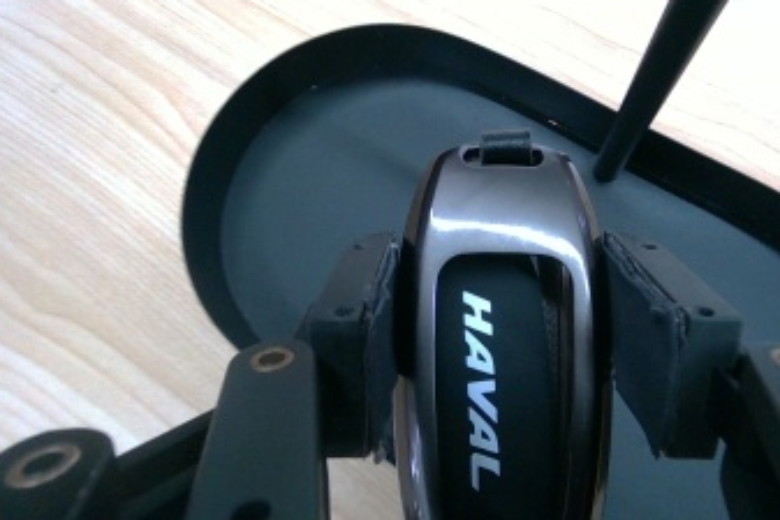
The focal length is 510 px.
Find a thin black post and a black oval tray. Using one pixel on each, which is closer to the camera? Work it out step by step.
Thin black post: pixel (663, 58), depth ≈ 13.2 cm
Black oval tray: pixel (255, 139), depth ≈ 23.8 cm
Comparison: 13.2 < 23.8
Closer: thin black post
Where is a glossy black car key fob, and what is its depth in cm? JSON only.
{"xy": [501, 347], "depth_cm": 8.7}
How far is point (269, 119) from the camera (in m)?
0.24
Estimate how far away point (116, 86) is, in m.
0.25
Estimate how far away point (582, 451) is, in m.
0.08
